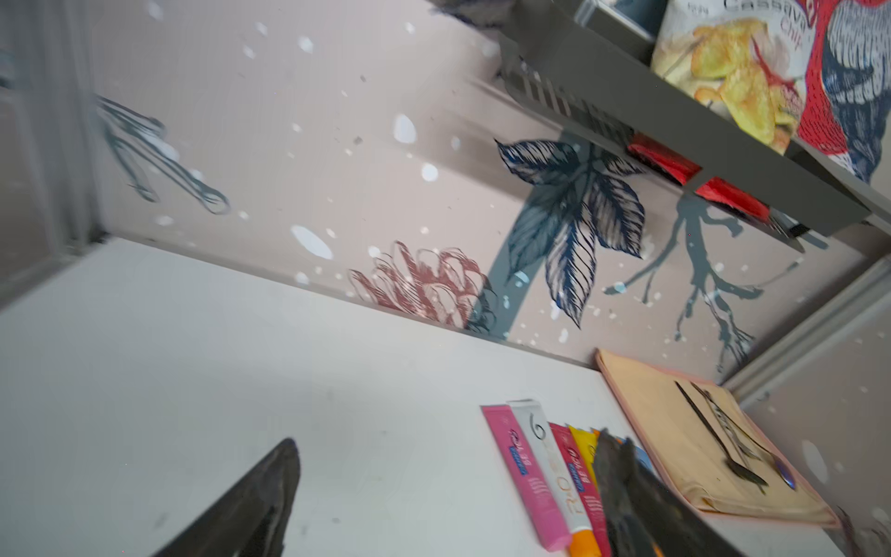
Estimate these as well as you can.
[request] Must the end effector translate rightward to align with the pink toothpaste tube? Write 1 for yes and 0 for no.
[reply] 1
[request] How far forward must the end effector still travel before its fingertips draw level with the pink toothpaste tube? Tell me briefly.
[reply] Approximately 0.126 metres.
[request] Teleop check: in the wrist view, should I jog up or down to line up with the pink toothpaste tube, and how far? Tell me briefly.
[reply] Roughly 0.268 metres down.
